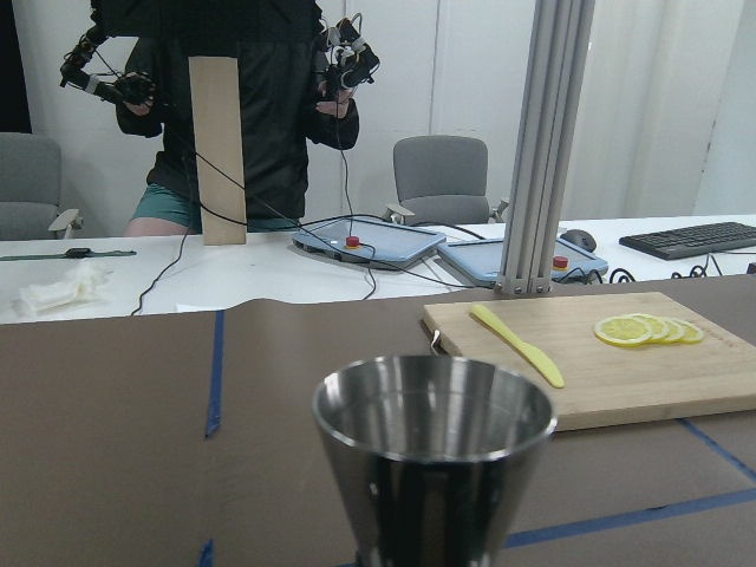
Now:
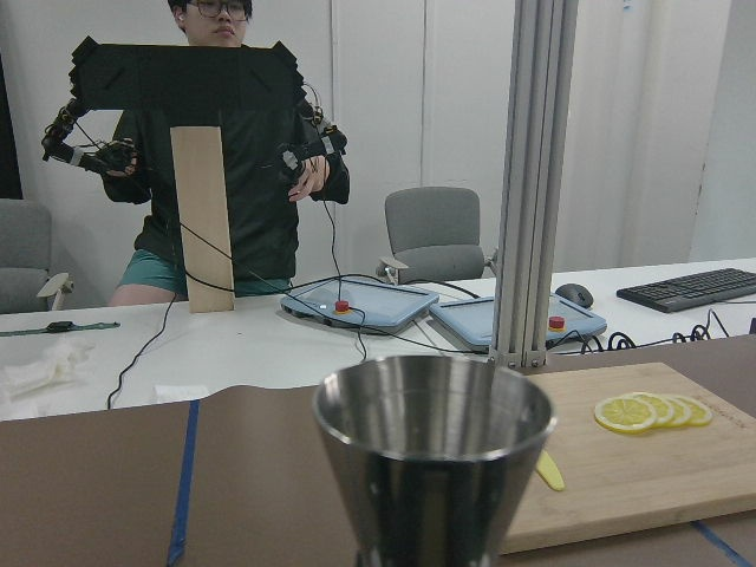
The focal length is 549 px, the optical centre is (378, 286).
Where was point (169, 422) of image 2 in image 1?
[197, 325]
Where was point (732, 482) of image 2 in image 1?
[718, 387]
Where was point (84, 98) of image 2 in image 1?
[104, 24]
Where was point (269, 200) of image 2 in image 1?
[281, 138]
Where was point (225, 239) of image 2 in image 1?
[239, 174]
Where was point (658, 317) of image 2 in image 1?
[658, 263]
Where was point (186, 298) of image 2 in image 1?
[199, 231]
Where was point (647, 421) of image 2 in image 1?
[643, 336]
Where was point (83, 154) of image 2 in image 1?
[99, 82]
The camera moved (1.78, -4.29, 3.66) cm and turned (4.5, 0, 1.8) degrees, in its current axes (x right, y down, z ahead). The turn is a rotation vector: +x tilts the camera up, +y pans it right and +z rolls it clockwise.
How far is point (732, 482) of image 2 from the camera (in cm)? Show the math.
In image 1: (718, 387)
Lens distortion: small
Without the rotation = (718, 387) rotated by (-4.5, 0, -1.8) degrees = (728, 421)
Disparity in y = 421 − 482 = -61 px
Pixels from centre = 421 − 286 = 135 px
Depth = (focal length × move down − pixels from centre × move ahead) ÷ disparity = (549 × (-4.29) − 135 × 3.66) ÷ (-61) = (-2355.21 − 494.1) ÷ (-61) = -2849.31 ÷ (-61) = 46.7 cm
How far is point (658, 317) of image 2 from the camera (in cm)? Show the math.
In image 1: (658, 263)
Lens distortion: small
Without the rotation = (658, 263) rotated by (-4.5, 0, -1.8) degrees = (658, 297)
Disparity in y = 297 − 317 = -20 px
Pixels from centre = 297 − 286 = 11 px
Depth = (focal length × move down − pixels from centre × move ahead) ÷ disparity = (549 × (-4.29) − 11 × 3.66) ÷ (-20) = (-2355.21 − 40.26) ÷ (-20) = -2395.47 ÷ (-20) = 119.8 cm
